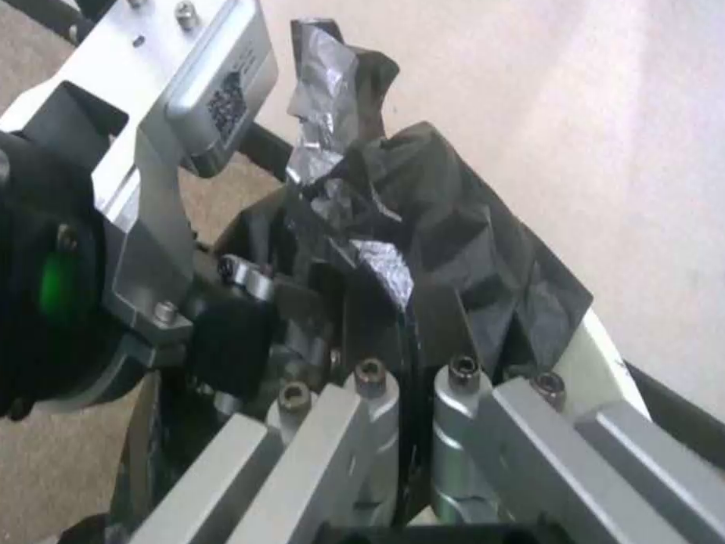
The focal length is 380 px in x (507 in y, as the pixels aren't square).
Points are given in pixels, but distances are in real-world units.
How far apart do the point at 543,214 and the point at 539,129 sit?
3.54 inches

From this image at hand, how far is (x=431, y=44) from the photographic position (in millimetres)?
420

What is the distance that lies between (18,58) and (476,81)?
71.8 cm

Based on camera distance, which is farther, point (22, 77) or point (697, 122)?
point (22, 77)

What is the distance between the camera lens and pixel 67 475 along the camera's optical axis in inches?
14.63

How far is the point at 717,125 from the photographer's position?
354 mm

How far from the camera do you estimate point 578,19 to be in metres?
0.353

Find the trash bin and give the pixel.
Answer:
[603, 365]

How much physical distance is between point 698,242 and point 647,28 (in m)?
0.200

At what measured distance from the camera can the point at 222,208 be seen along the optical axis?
566mm

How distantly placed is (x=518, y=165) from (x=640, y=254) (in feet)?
0.551

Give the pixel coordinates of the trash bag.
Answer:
(446, 232)

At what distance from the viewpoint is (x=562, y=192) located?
0.449 m

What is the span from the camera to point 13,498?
35.4cm

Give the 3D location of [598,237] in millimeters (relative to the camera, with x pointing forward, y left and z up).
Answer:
(461, -290, 32)

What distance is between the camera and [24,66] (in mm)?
607

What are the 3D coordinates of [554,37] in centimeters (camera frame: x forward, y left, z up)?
(36.9, -18.9, 17.3)

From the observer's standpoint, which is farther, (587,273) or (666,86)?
(587,273)
